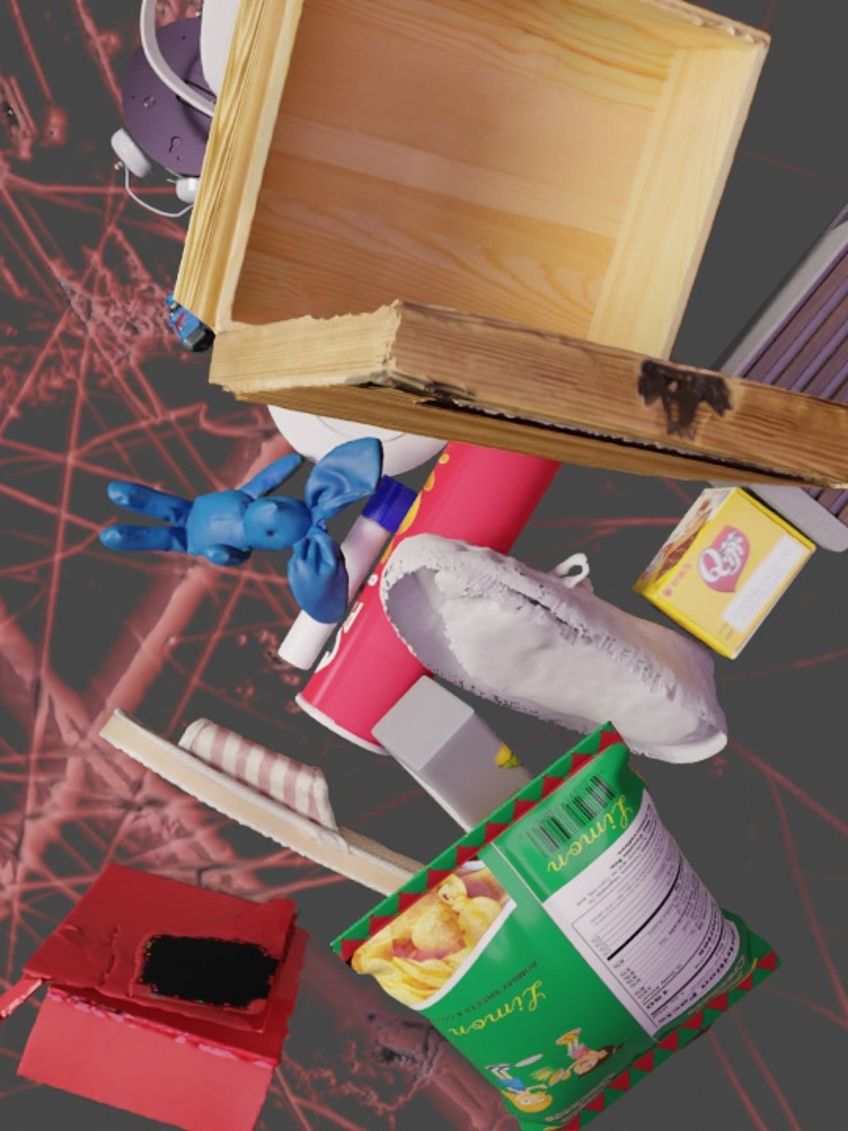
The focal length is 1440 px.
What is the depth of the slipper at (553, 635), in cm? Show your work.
Opposite edges: (378, 585), (724, 712)
True span across the line of sight ~ 22.1 cm
Span in pixels = sqrt((724 - 378)**2 + (712 - 585)**2) = 369 px
Distance from the camera = focal length * true span / span in pixels = 1440 * 22.1 / 369 = 86.2 cm
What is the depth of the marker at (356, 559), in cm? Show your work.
Opposite edges: (402, 483), (291, 666)
True span across the line of sight ~ 13.6 cm
Span in pixels = sqrt((402 - 291)**2 + (666 - 483)**2) = 214 px
Distance from the camera = focal length * true span / span in pixels = 1440 * 13.6 / 214 = 91.5 cm
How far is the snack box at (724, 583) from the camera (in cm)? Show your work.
Opposite edges: (767, 507), (679, 626)
True span across the line of sight ~ 9.0 cm
Span in pixels = sqrt((767 - 679)**2 + (626 - 507)**2) = 148 px
Distance from the camera = focal length * true span / span in pixels = 1440 * 9.0 / 148 = 87.6 cm
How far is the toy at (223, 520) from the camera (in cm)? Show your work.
Opposite edges: (107, 487), (377, 487)
True span across the line of sight ~ 16.6 cm
Span in pixels = 377 - 107 = 270 px
Distance from the camera = focal length * true span / span in pixels = 1440 * 16.6 / 270 = 88.5 cm
